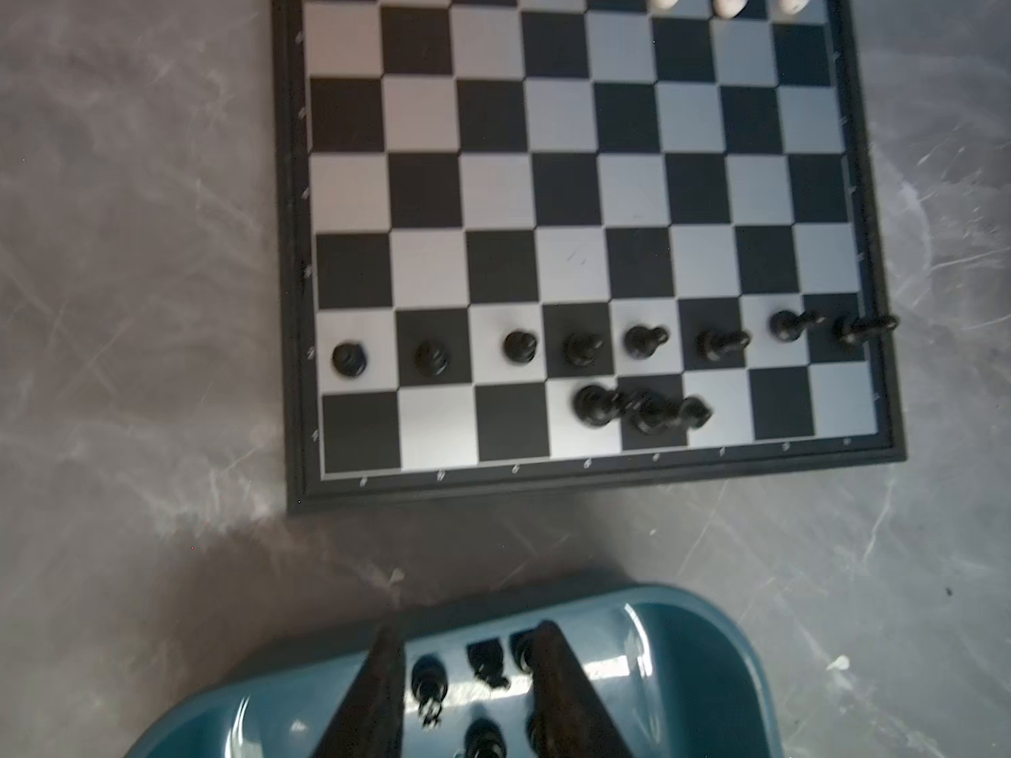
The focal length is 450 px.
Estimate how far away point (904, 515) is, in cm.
26.2
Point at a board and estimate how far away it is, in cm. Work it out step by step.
Location: (557, 165)
Edges: (281, 253), (873, 207)
Span in the image = √((873 - 281)² + (253 - 207)²) = 594 px
Physical span ≈ 31.3 cm
Distance = focal length · physical span / span in the image = 450 · 31.3 / 594 = 23.7 cm
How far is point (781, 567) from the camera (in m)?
0.251
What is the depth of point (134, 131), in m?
0.228
